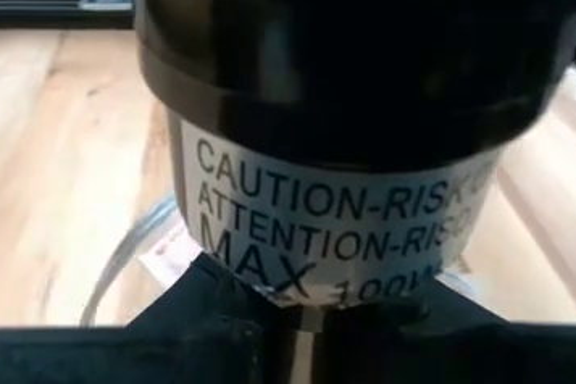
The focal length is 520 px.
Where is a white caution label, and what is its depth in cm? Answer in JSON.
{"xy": [333, 237], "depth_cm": 5.9}
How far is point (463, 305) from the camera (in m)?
0.06
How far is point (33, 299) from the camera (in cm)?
24.2
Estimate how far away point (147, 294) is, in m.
0.24
